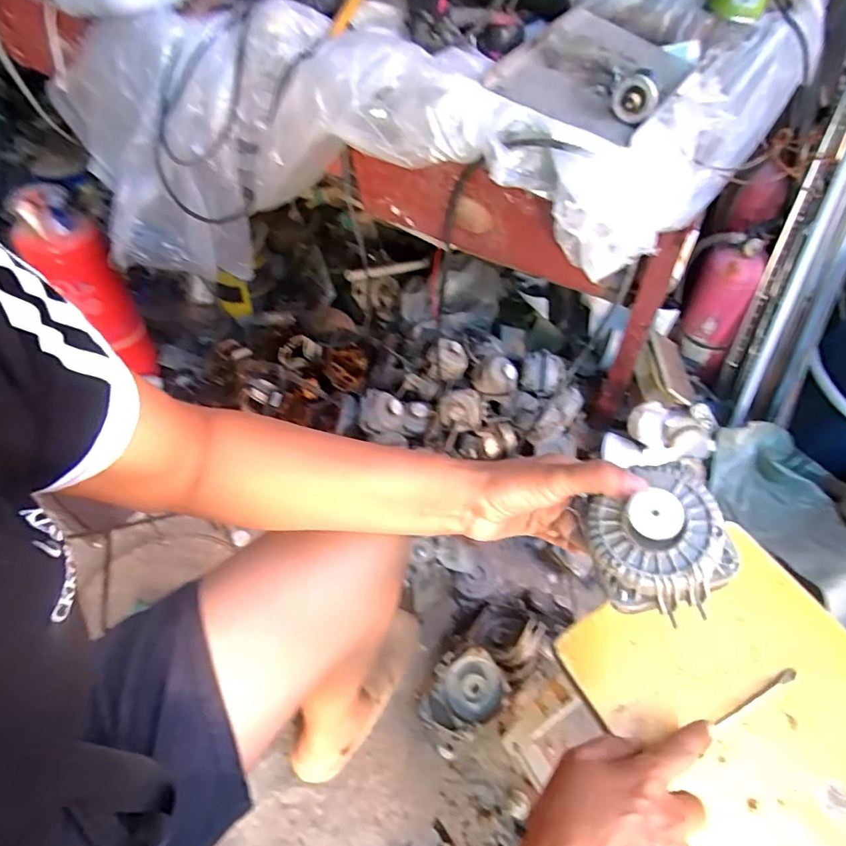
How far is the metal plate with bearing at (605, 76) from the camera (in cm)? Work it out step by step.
Edges: (487, 85), (697, 46)
Real span ≈ 24.5 cm
Span in pixels = √((697 - 487)² + (85 - 46)²) = 214 px
Focal length ≈ 520 px
Distance = focal length · real span / span in pixels = 520 · 24.5 / 214 = 59.5 cm
